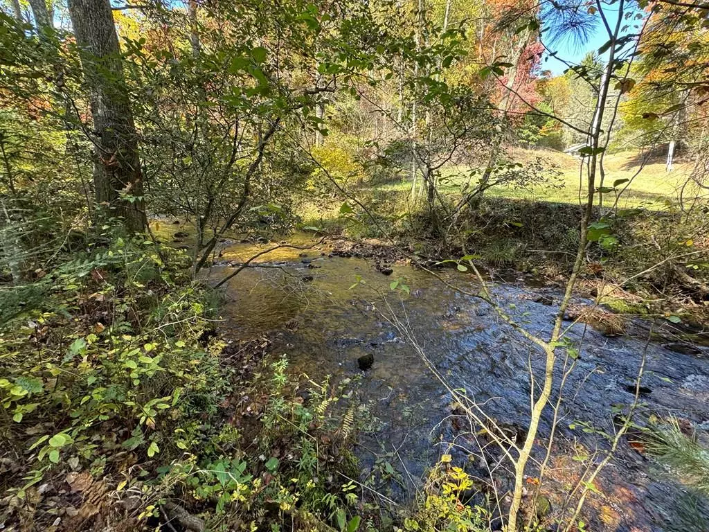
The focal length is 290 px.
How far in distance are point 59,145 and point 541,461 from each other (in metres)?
6.40

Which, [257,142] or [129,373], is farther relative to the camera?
[257,142]

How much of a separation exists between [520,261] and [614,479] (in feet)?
20.5

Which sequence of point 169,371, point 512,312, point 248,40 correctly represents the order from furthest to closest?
point 512,312
point 248,40
point 169,371

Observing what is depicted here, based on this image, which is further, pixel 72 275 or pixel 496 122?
pixel 496 122

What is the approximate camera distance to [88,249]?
296 centimetres

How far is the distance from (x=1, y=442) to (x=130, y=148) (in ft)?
10.6

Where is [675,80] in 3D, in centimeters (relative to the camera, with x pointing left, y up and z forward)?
(-258, 149, 234)

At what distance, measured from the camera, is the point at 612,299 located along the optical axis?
5160 mm

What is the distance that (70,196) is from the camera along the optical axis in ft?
11.4

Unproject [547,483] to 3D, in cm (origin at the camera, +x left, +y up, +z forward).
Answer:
(-163, -184, 246)

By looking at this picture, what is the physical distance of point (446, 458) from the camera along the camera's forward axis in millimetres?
2273

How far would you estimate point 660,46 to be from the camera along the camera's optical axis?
2.01 m

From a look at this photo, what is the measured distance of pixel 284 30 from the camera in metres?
3.48

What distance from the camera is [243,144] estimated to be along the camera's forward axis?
384cm

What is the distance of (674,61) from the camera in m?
2.30

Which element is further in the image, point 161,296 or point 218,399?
point 161,296

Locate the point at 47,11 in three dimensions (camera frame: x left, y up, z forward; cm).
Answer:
(1036, 859, 979)

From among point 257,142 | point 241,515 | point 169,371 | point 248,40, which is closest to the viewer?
point 241,515

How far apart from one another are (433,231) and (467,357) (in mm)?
6064

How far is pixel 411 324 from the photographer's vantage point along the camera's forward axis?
16.7 ft

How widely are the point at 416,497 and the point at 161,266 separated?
311cm

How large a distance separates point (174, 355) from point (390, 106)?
13820 millimetres
